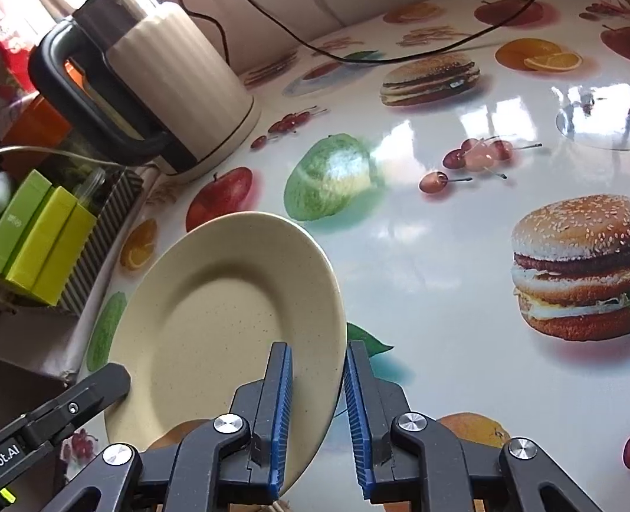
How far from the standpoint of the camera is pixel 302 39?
472 millimetres

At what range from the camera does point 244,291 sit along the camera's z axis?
0.157 meters

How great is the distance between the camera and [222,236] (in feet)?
0.562

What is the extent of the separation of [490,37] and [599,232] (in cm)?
24.4

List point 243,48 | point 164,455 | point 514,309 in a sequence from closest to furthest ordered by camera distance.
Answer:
point 164,455 → point 514,309 → point 243,48

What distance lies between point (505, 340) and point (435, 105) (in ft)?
0.640

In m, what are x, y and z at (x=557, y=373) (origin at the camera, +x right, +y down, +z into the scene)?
(0.109, 0.053, 0.131)

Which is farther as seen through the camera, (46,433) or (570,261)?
(570,261)

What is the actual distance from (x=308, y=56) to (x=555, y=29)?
1.038ft

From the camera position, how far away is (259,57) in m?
0.502

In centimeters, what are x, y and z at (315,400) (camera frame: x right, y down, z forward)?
(0.0, 4.7, 11.3)

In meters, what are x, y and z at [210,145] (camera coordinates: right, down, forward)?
(-0.112, -0.119, 0.366)

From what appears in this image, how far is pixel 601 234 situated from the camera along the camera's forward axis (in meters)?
0.148

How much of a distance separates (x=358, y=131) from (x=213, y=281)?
0.187 m

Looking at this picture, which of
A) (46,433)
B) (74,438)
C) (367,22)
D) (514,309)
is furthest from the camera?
(367,22)

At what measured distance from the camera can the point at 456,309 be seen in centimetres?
17.4

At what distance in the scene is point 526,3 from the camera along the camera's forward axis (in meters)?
0.287

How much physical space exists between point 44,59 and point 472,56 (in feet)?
1.240

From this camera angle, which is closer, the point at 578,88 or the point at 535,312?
the point at 535,312

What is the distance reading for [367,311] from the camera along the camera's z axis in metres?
0.199

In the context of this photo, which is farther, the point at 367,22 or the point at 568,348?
the point at 367,22

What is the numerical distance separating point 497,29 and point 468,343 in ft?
1.054

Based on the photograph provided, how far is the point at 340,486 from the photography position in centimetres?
15.2
